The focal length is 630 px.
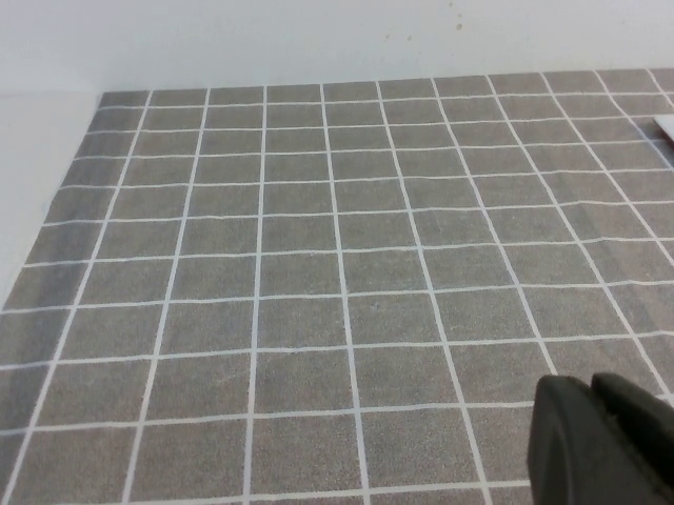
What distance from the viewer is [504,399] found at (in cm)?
29.5

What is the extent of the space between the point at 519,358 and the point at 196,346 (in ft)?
0.526

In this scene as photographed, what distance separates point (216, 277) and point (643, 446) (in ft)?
0.958

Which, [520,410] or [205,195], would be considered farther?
[205,195]

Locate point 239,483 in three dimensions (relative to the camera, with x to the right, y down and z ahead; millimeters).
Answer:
(-38, 91, 261)

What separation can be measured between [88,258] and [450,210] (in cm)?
22.4

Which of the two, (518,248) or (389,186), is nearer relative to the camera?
(518,248)

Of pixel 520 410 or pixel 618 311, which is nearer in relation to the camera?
pixel 520 410

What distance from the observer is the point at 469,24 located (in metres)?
0.544

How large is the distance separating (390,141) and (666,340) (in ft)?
0.797

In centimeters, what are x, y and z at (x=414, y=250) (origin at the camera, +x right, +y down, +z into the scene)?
(4.9, -0.6, 38.1)

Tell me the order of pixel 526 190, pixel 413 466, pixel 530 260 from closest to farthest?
1. pixel 413 466
2. pixel 530 260
3. pixel 526 190

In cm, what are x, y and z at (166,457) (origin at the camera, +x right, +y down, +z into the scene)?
(-7.0, 8.3, 26.9)

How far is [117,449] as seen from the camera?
27.2cm

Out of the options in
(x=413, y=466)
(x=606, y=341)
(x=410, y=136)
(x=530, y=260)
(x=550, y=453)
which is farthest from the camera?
(x=410, y=136)

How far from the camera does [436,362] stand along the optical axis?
1.023 feet

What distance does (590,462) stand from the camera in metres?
0.081

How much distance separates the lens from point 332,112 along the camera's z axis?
0.524 m

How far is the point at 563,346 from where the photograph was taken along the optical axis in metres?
0.322

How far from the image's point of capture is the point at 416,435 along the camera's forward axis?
0.279 m

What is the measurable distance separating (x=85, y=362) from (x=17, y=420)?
3.9cm

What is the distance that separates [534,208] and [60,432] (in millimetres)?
307

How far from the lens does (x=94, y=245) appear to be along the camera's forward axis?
14.96 inches
